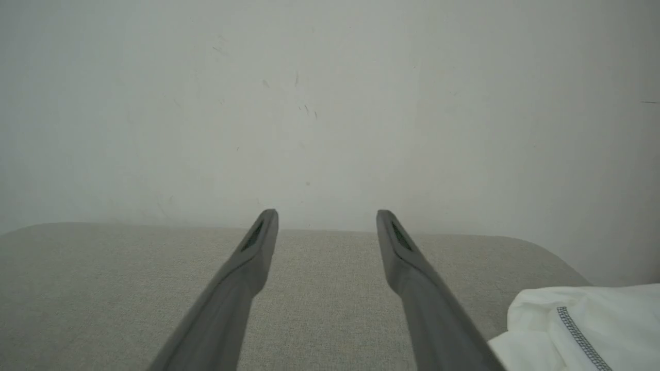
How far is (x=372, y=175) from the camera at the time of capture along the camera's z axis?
0.573 metres

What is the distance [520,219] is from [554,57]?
332mm

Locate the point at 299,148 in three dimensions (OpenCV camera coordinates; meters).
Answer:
(-0.067, -0.127, 0.564)

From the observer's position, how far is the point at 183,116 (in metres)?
0.560

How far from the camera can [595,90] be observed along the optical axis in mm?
457

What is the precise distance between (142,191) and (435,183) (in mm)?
725

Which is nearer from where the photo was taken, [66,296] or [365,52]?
[66,296]

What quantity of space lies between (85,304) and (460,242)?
52.5cm

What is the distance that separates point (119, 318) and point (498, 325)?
1.329 ft

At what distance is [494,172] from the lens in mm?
541

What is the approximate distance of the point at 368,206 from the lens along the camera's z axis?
0.605 m

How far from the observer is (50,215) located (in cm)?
70.4

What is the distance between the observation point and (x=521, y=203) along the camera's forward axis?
561 millimetres

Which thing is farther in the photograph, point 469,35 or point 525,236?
point 525,236

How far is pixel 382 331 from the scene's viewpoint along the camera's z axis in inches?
9.93

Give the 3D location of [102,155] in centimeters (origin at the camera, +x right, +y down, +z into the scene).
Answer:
(-56.4, -12.2, 61.6)

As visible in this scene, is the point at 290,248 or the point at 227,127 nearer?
the point at 290,248

